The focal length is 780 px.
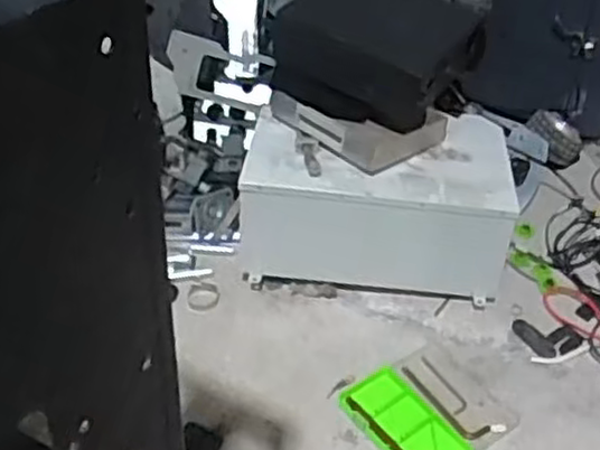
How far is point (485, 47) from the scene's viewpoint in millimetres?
1593

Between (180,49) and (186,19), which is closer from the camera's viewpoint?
(180,49)

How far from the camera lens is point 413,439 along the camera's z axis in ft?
3.496

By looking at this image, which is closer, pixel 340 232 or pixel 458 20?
pixel 340 232

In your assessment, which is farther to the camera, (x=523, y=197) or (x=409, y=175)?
(x=523, y=197)

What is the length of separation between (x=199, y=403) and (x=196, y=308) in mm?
191

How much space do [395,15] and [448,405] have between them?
72.1 cm

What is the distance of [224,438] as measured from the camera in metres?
1.096

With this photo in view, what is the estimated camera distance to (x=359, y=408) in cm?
110.2

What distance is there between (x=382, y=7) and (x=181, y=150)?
0.450 metres

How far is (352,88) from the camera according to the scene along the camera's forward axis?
4.196 ft

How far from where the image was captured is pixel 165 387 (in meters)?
0.437

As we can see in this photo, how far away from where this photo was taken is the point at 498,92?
1659 millimetres

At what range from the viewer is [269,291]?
1296 millimetres

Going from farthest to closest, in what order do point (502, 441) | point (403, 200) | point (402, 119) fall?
point (402, 119), point (403, 200), point (502, 441)

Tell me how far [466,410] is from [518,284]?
0.286m

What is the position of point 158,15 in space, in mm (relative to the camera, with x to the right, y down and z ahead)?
(-257, -386, 1452)

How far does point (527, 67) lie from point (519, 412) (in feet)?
2.608

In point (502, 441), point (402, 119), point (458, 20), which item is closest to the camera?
point (502, 441)

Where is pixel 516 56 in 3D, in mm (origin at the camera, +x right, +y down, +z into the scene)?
(455, -354, 1595)

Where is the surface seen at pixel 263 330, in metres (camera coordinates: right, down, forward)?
(-0.055, 0.165, 1.237)

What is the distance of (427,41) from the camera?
1.453 m

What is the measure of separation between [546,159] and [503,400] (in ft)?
2.025
